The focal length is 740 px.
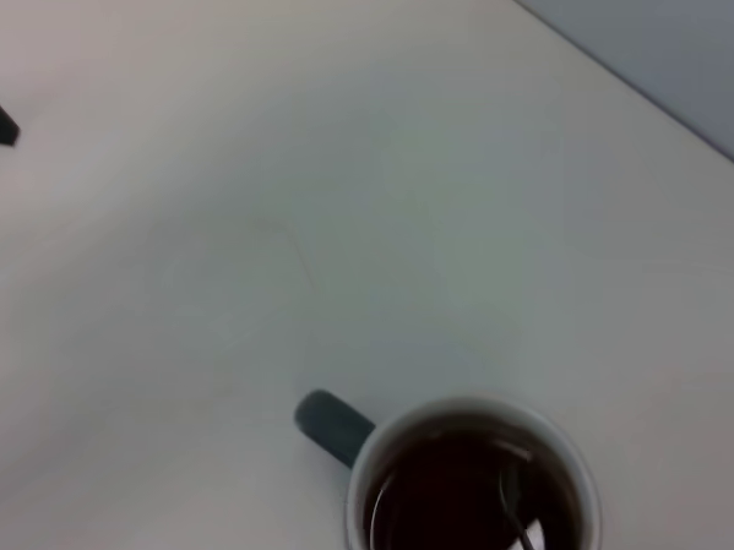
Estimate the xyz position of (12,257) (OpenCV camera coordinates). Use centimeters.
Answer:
(-18.3, -0.9, 39.0)

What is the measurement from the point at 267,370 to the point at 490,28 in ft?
0.758

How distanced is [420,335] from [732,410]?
13.8 cm

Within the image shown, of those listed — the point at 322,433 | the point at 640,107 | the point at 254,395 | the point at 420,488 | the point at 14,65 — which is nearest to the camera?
the point at 322,433

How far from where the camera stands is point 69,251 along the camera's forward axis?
0.389 m

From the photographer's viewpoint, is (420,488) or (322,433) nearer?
(322,433)

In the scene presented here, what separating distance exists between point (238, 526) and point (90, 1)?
0.331 metres

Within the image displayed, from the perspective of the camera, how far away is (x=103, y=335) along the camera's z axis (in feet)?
1.203

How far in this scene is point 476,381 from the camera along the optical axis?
338 mm

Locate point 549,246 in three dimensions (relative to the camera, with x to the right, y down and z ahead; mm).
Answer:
(89, -14, 362)

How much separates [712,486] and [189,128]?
31.4 cm

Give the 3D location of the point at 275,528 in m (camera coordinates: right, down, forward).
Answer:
(-0.039, 0.109, 0.320)

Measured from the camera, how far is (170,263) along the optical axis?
1.245 feet

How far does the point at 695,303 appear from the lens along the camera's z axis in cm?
34.2

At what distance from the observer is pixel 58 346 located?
366mm

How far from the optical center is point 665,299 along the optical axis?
0.344 m

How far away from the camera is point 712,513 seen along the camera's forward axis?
0.997 feet

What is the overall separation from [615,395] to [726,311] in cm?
6.5

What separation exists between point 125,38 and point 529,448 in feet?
1.120

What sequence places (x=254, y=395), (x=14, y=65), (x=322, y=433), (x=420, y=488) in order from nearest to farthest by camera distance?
(x=322, y=433)
(x=420, y=488)
(x=254, y=395)
(x=14, y=65)

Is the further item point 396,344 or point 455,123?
point 455,123

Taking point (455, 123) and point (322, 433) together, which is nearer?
point (322, 433)

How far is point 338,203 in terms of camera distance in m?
0.385
